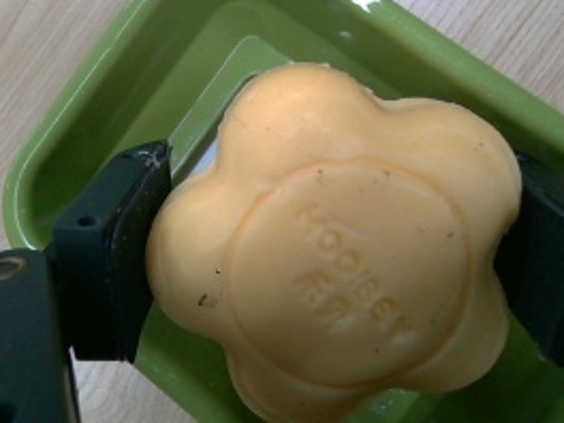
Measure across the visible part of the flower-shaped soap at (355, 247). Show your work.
True span ≈ 5.1 cm
Edge pixels: (152, 229), (490, 260)
Span in the image = sqrt((490 - 152)^2 + (260 - 229)^2) = 339 px
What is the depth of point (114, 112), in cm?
10.8
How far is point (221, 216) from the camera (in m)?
0.063
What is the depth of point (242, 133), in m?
0.062
